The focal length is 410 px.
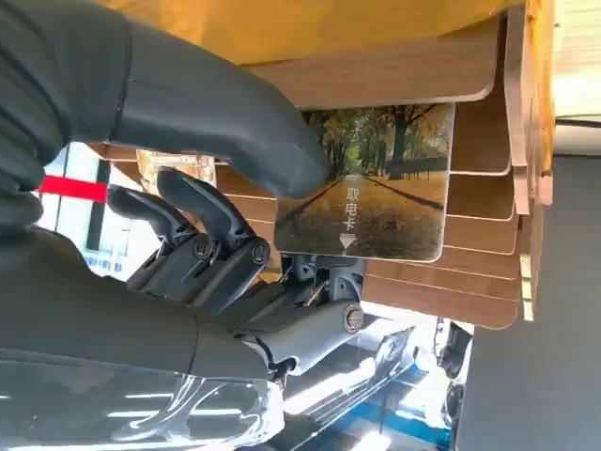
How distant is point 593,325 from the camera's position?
0.913 ft

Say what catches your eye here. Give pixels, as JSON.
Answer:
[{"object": "autumn-tree picture card", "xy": [367, 183]}]

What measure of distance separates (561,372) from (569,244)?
0.322 ft

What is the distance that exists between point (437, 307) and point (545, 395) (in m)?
0.127

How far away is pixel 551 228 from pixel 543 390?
0.410 feet

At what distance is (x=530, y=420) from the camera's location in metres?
0.271

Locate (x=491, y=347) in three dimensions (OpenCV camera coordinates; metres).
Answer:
(0.145, 0.093, 0.298)

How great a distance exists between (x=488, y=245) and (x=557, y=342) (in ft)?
0.594

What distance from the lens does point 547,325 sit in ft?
0.950

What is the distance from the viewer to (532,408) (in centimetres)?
27.4

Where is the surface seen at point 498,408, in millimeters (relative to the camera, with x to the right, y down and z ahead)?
(143, 132, 281)

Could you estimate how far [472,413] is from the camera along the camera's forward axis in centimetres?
28.6

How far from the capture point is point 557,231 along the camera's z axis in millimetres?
312

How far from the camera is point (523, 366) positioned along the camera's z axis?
0.285 metres

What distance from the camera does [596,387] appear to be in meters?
0.264
